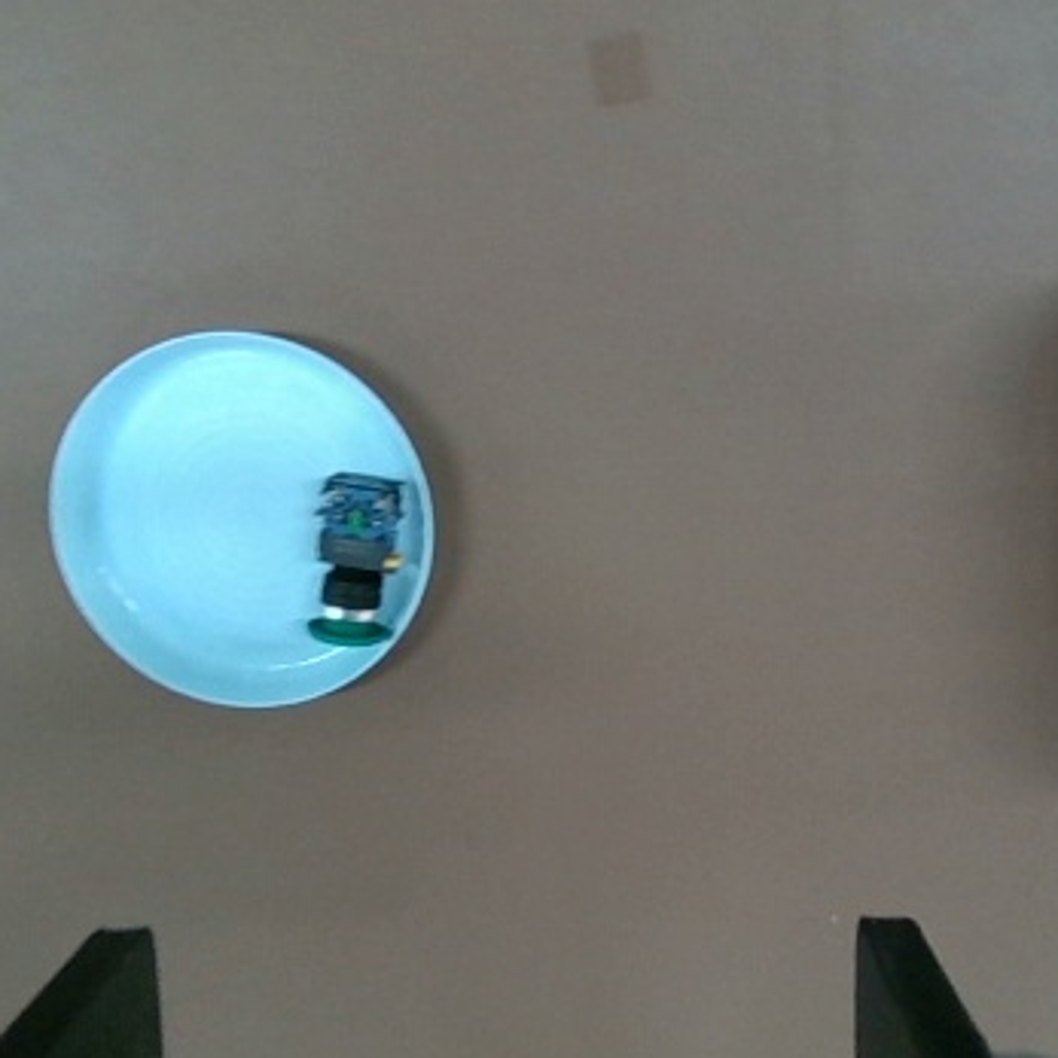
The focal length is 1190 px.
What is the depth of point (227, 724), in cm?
60.5
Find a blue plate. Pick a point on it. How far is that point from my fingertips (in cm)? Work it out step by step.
Where the fingertips would meet: at (514, 944), depth ≈ 16.4 cm
Blue plate: at (196, 455), depth ≈ 57.4 cm
Ahead = object depth − fingertip depth = 57.4 − 16.4 = 41.0 cm
Right of the fingertips ≈ -18.0 cm
Down from the fingertips ≈ -8.3 cm
Total distance = √(ahead² + right² + down²) = √(41.0² + (-18.0)² + (-8.3)²) = 45.5 cm
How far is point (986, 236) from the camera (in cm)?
53.3
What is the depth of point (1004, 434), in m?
0.552
